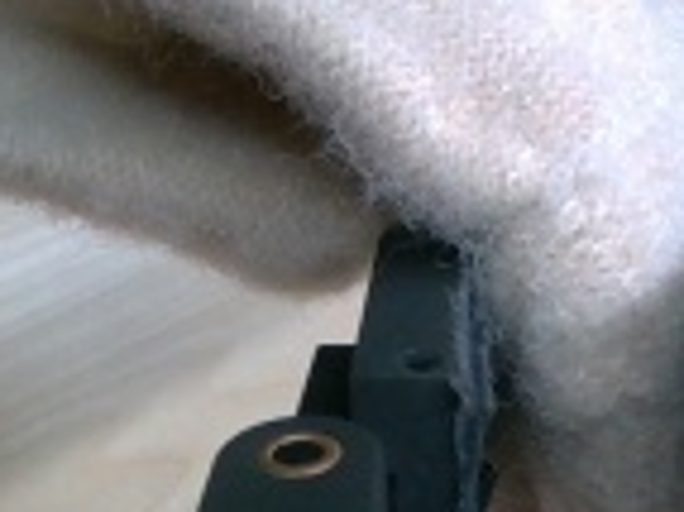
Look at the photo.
> In this picture, how far from the camera is the point at (648, 241)?
[1] 4.4 cm
[2] 18.4 cm
[3] 9.0 cm
[4] 2.1 cm
3
> The point at (509, 198) is how far from the camera?
[1] 4.2 cm
[2] 8.7 cm
2
> Between the point at (648, 241) and the point at (35, 83), how far is it?
[1] 5.8 cm
[2] 4.1 cm
1
